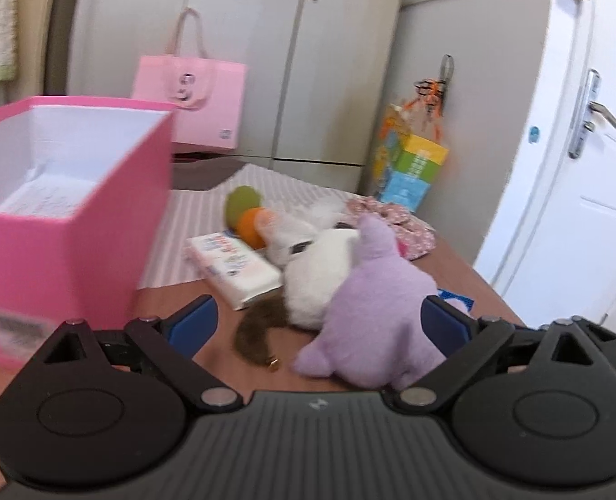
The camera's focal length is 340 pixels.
Depth estimate for point <324, 211>, please. Reply in plain English.
=> Point <324, 211> has a depth from the camera of 0.301 meters.
Range to the open pink box @ <40, 221>? Reply in plain English.
=> The open pink box @ <40, 221> appears at a camera distance of 0.095 meters.
Can you tell how much farther the camera is from the white plush @ <317, 271> than from the purple plush toy @ <376, 312>? Reply in plain English.
=> Along the optical axis, the white plush @ <317, 271> is offset behind the purple plush toy @ <376, 312> by 0.046 meters.
How much extra depth does point <135, 95> have over point <130, 257>? Reply in plain English.
=> The depth gap between point <130, 257> and the farther point <135, 95> is 0.548 meters.
Between point <94, 115> and the white tissue pack @ <235, 267>, which is further from where the shot was taken? Reply in plain English.
=> Between point <94, 115> and the white tissue pack @ <235, 267>, the one that lies farther from the camera is point <94, 115>.
